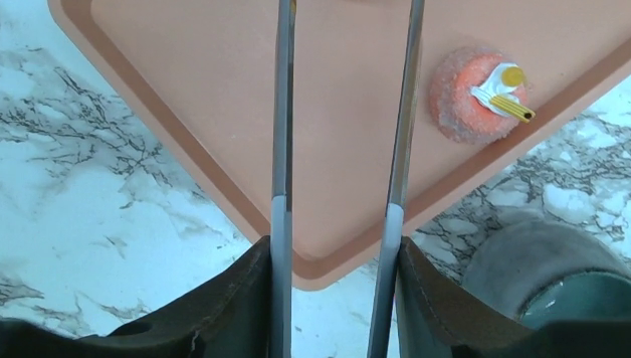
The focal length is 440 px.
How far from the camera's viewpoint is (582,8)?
24.3 cm

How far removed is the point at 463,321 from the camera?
0.075 meters

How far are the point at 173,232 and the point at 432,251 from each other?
0.579ft

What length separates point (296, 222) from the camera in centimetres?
27.8

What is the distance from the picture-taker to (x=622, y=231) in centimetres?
28.0

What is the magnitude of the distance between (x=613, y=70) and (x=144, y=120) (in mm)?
264

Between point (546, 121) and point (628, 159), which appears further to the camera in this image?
point (628, 159)

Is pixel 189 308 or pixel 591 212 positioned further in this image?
pixel 591 212

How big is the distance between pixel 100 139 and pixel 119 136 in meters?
0.012

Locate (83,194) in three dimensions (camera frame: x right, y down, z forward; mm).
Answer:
(-152, 11, 302)

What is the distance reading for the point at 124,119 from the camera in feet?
0.955

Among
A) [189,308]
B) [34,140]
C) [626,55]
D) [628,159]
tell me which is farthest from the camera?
[34,140]

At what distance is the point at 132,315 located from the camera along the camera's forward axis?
12.40 inches

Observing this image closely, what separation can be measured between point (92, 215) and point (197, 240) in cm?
7.1

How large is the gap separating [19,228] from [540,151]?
1.154ft

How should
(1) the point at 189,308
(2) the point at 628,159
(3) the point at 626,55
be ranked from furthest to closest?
(2) the point at 628,159 → (3) the point at 626,55 → (1) the point at 189,308

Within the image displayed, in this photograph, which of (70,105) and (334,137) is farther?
(70,105)

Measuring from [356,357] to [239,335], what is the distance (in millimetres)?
247

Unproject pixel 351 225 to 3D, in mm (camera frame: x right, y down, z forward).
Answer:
(23, 30, 275)

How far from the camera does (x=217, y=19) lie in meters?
0.259

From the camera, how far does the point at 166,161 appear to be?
0.964 feet

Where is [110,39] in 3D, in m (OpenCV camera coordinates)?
(-0.118, -0.080, 0.264)

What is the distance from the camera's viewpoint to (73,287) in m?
0.314
